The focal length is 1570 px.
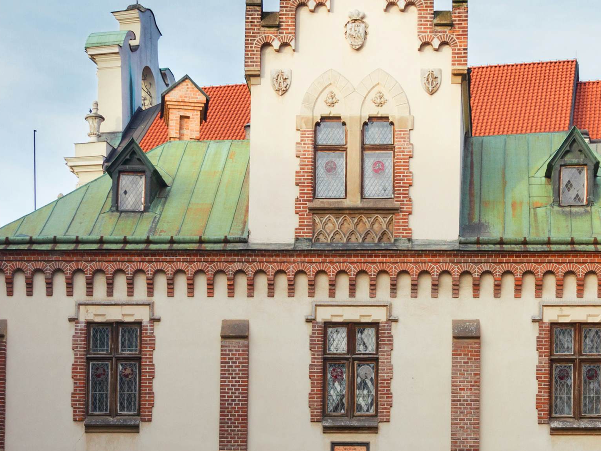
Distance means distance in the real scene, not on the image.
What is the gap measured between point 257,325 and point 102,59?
82.6 ft

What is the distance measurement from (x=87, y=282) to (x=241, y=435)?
443cm

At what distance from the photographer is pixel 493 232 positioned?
103 feet

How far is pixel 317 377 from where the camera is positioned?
101ft

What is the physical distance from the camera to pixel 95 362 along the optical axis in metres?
31.3

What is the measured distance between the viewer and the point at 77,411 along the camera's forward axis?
102ft

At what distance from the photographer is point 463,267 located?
3077 cm

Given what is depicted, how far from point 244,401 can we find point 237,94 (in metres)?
27.7

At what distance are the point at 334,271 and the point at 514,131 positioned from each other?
21.4 metres

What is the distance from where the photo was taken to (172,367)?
30988 millimetres

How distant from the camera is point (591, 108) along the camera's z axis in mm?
51958

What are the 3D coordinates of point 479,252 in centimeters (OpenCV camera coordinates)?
(352, 52, 3075)

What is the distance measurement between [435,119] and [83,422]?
9.26 m

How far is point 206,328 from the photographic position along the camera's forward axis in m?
31.1

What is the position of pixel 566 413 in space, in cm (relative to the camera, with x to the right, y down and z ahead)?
(520, 366, 3048)

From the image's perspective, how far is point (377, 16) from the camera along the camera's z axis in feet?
105

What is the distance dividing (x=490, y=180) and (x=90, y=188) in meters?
8.47

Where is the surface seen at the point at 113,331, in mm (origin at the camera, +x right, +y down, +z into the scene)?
(-3741, 2123, 31380)
